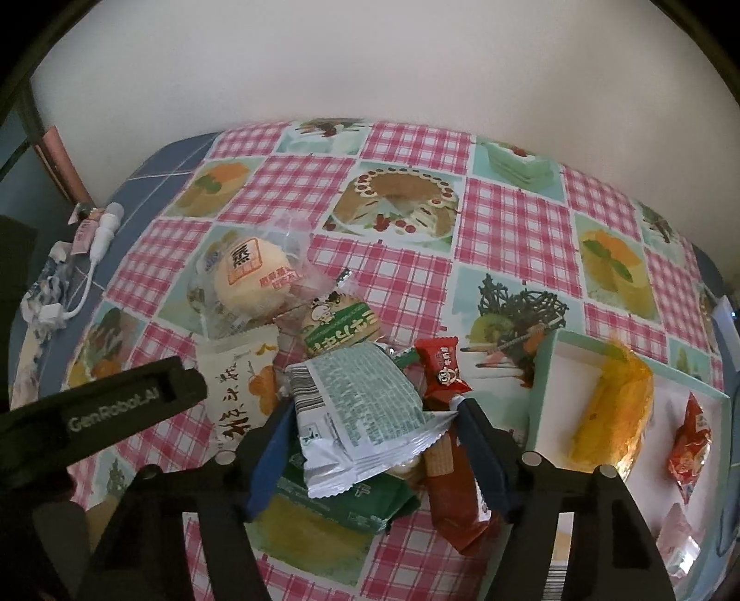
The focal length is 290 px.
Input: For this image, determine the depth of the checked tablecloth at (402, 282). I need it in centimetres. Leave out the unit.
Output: 20.8
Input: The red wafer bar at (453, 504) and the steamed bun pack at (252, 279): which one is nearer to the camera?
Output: red wafer bar
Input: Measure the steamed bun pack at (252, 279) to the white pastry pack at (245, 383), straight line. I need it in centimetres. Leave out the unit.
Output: 6.4
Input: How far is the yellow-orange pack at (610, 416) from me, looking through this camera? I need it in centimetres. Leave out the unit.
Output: 11.6
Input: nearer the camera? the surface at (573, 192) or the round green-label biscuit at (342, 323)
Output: round green-label biscuit at (342, 323)
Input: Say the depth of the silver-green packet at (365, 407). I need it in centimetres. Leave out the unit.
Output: 11.0
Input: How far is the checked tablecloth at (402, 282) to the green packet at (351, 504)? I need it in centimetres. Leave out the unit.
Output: 15.3
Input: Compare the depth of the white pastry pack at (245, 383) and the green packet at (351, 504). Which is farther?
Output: white pastry pack
